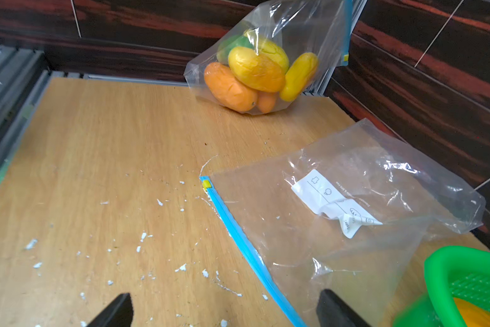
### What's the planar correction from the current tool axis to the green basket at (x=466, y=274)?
right: 9.1 inches and down: 2.9 inches

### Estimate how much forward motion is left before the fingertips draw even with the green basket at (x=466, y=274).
3.2 inches

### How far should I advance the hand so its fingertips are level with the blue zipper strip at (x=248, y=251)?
5.4 inches

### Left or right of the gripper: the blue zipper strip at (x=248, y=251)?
right

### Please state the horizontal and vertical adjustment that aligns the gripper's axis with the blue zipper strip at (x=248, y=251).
right: 1.4 inches and down: 4.0 inches

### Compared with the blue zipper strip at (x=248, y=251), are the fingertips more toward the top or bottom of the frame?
bottom

